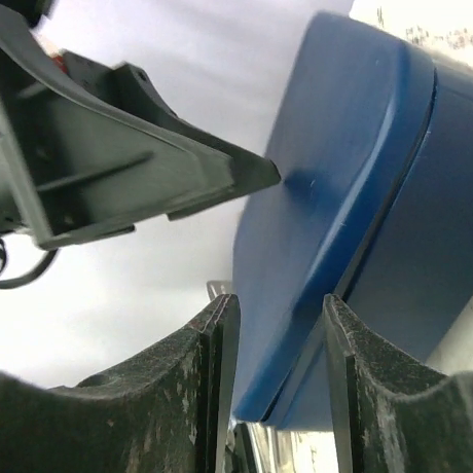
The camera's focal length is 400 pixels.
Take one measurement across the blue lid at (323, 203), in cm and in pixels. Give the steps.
Physical size ≈ 17.5 cm
Edge pixels: (249, 420), (382, 33)
Size in the image = √((382 − 249)² + (420 − 33)²) = 409 px
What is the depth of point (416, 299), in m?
0.167
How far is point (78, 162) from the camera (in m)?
0.172
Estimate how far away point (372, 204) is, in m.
0.136
